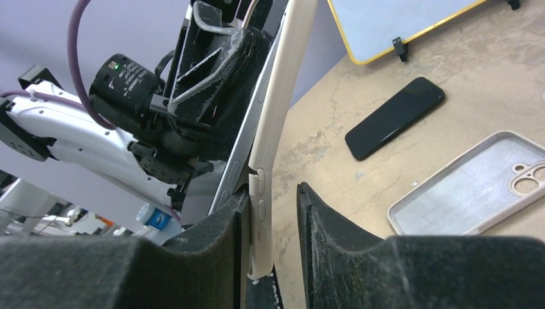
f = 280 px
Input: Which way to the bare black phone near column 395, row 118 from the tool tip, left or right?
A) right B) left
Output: A
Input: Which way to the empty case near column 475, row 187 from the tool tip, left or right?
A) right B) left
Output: A
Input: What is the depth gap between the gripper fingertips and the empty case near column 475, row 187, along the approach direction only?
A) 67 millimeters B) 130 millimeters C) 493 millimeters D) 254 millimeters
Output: A
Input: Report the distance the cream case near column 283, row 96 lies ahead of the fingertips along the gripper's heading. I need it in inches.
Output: 0.4 inches
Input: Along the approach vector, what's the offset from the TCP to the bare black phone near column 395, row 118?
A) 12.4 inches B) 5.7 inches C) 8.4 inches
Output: C
